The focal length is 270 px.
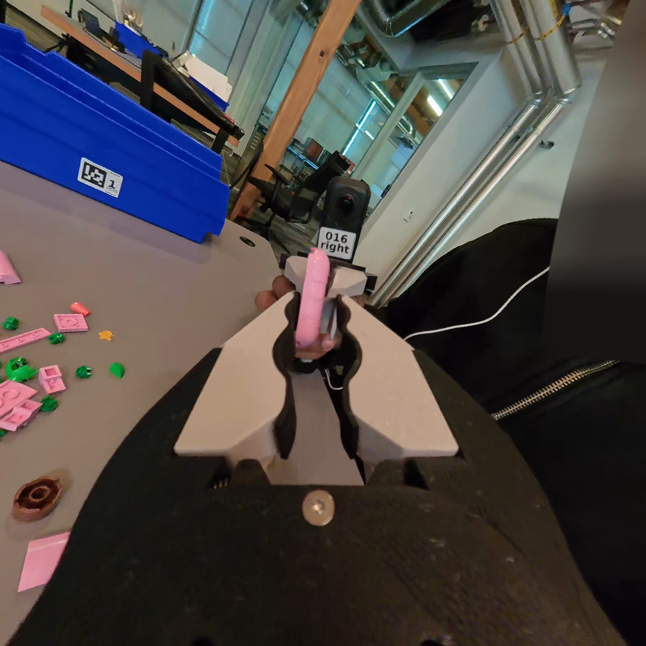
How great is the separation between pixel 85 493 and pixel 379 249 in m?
3.387

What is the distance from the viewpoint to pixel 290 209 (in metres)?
2.246

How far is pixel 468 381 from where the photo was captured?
280 millimetres

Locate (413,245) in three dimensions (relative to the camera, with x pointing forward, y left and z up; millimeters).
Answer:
(3099, -1033, 883)

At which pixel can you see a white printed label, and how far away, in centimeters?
[334,243], 29.9 centimeters

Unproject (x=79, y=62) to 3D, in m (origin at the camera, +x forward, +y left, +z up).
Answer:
(1.215, 1.093, 1.170)

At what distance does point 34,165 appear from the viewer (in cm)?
31.2

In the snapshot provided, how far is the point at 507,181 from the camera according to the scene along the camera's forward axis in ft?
8.729

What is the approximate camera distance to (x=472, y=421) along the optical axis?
71 mm

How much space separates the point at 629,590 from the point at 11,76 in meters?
0.642

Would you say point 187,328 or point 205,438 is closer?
point 205,438

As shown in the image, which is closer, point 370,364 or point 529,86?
point 370,364

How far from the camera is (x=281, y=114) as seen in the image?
2350mm

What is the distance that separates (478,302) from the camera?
31.2 centimetres

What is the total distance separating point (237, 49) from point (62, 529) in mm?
7039

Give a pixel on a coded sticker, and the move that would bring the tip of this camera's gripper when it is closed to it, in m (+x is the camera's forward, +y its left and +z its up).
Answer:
[100,177], offset (0.183, 0.275, 0.166)

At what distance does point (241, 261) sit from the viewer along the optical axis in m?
0.469

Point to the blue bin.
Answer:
(140,140)

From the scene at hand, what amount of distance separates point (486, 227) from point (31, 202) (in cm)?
321.2
